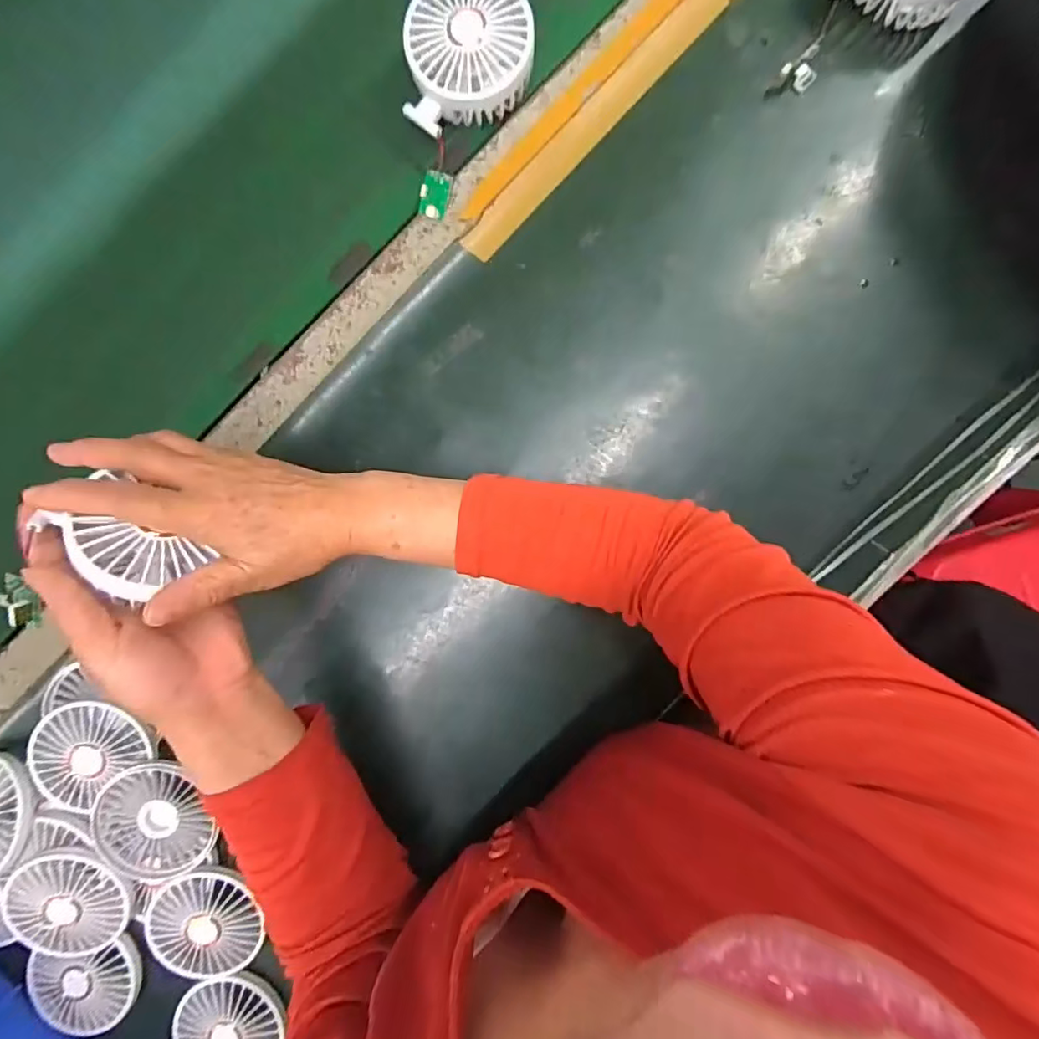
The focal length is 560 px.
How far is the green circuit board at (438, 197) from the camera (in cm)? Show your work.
Opposite edges: (441, 171), (428, 218)
True size ~ 3.6 cm
Size in pixels = sqrt((441 - 428)**2 + (218 - 171)**2) = 49 px
Distance from the camera = focal length * true size / size in pixels = 560 * 3.6 / 49 = 41.1 cm
